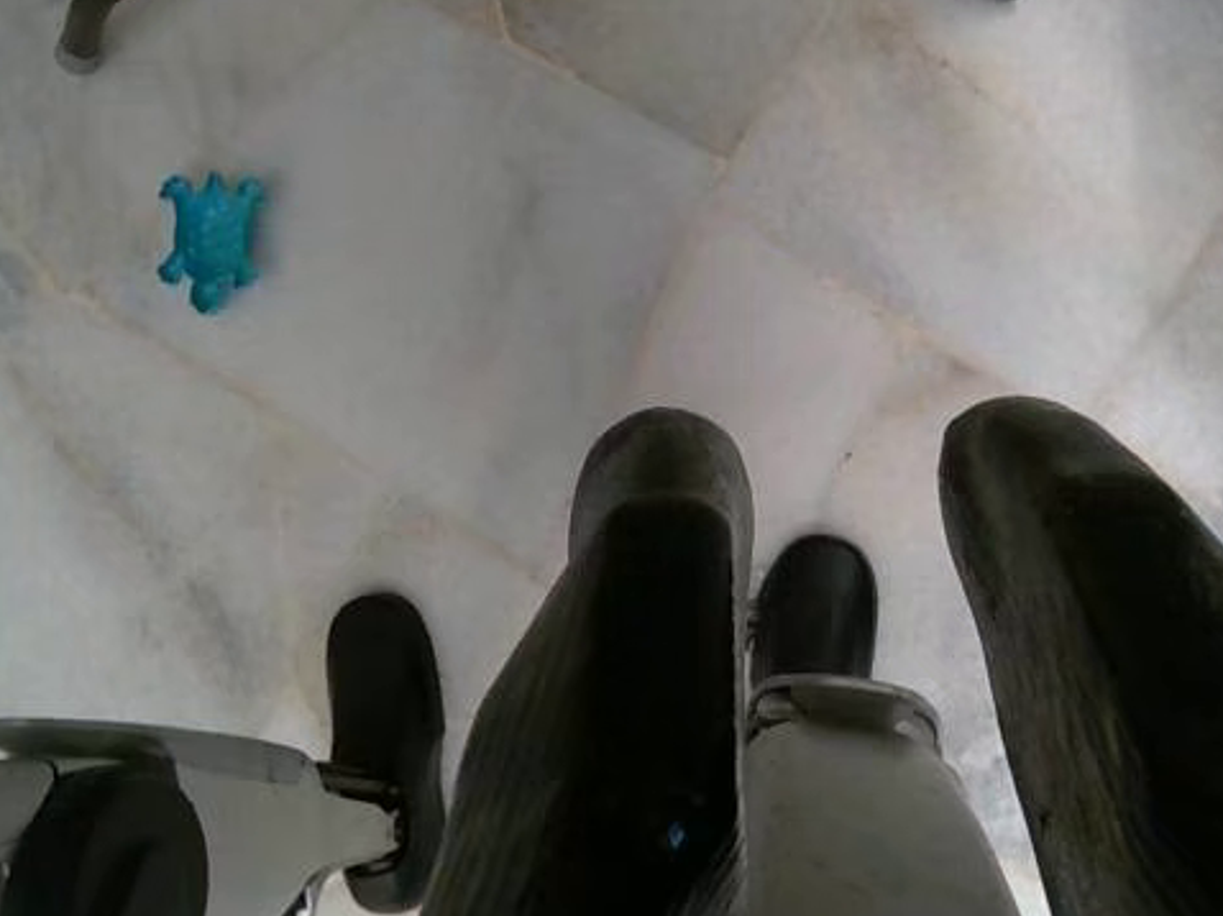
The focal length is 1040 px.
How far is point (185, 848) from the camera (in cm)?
34.4
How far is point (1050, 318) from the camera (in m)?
0.63
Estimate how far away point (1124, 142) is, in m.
0.63
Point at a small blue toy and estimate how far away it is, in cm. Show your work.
Location: (211, 236)
Opposite edges: (209, 313), (214, 175)
Size in the image = sqrt((214 - 209)**2 + (313 - 175)**2) = 138 px
Actual size ~ 9.0 cm
Depth = focal length * actual size / size in the image = 1040 * 9.0 / 138 = 67.8 cm
